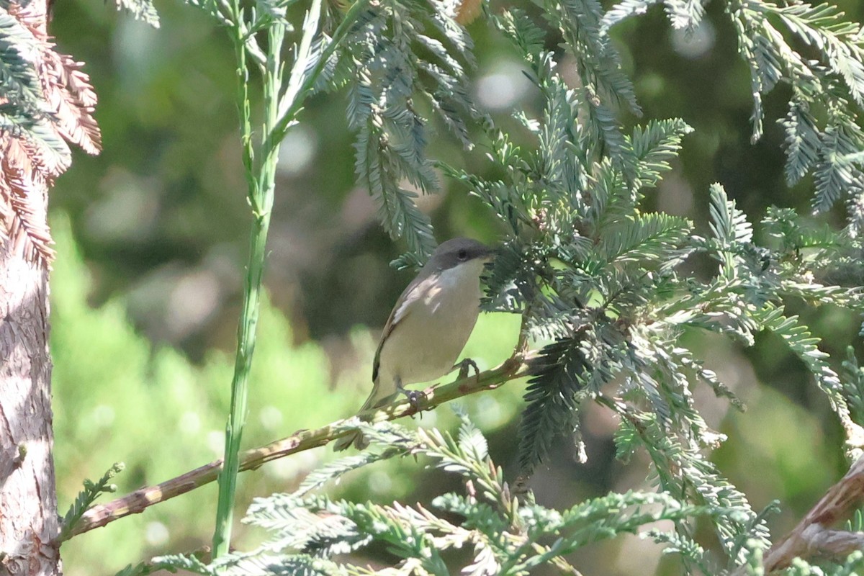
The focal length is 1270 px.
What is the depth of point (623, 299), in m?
0.544
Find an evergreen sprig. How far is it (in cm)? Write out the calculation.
Location: (88, 499)
Edges: (57, 541), (120, 462)
Apparent size = sqrt((120 - 57)^2 + (541 - 462)^2) = 101 px
Real size ≈ 4.8 cm
Depth = focal length * real size / apparent size = 1270 * 4.8 / 101 = 60.4 cm
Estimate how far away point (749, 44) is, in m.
0.554
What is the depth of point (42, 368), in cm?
62.4
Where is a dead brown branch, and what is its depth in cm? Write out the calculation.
Location: (294, 446)
Edges: (70, 533), (526, 360)
Apparent size = sqrt((526 - 70)^2 + (533 - 360)^2) = 488 px
Real size ≈ 23.7 cm
Depth = focal length * real size / apparent size = 1270 * 23.7 / 488 = 61.7 cm
